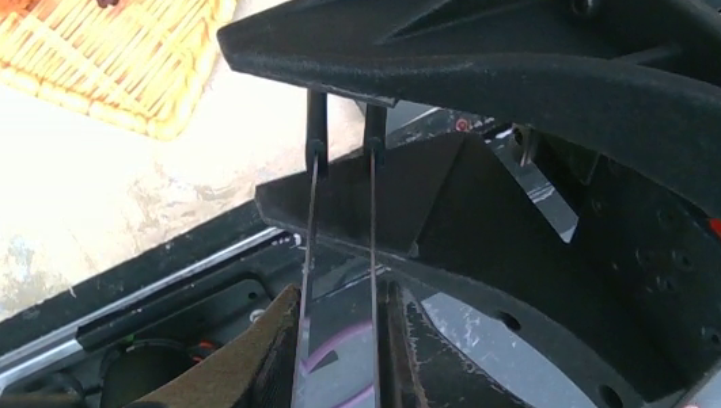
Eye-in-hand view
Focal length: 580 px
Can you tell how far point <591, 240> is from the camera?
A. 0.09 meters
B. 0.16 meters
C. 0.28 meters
B. 0.16 meters
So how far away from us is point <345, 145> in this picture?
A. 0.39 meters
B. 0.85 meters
A. 0.39 meters
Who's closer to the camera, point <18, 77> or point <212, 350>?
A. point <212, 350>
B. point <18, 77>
B. point <18, 77>
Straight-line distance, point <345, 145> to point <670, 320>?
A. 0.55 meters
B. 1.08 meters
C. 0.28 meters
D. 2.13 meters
C. 0.28 meters
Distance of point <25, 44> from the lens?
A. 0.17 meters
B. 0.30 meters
B. 0.30 meters
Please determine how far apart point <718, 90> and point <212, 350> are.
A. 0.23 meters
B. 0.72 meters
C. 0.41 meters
C. 0.41 meters
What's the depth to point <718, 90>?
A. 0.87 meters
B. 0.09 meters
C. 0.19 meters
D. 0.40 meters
B. 0.09 meters
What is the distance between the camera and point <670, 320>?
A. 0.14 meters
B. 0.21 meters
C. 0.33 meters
A. 0.14 meters
